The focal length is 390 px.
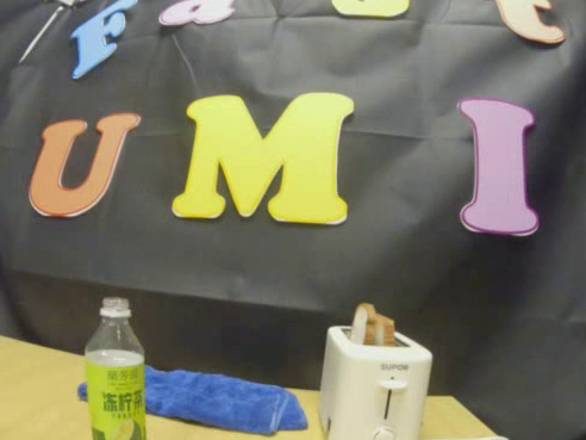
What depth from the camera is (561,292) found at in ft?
1.881

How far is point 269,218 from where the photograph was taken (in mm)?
740

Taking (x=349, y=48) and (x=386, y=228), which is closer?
(x=386, y=228)

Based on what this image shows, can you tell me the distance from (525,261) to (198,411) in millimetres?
633

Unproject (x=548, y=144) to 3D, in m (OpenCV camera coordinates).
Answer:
(0.497, -0.196, 0.620)

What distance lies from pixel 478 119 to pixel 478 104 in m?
0.041

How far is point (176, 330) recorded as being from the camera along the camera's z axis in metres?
0.730

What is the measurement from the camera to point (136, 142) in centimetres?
87.0

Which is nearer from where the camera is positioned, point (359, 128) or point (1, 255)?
point (359, 128)

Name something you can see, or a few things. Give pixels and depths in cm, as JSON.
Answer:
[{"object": "bottle", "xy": [114, 401], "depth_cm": 30.0}]

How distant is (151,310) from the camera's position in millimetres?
745

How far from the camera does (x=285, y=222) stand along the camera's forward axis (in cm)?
73.1

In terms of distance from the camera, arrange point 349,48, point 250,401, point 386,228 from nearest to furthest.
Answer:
point 250,401 → point 386,228 → point 349,48

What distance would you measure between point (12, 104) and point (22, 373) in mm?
1075

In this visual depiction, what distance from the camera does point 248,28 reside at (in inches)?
34.93

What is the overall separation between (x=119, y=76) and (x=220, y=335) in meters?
0.864

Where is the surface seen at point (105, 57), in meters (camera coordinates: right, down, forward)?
(-0.580, -0.614, 0.997)

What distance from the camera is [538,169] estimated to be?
61.6cm
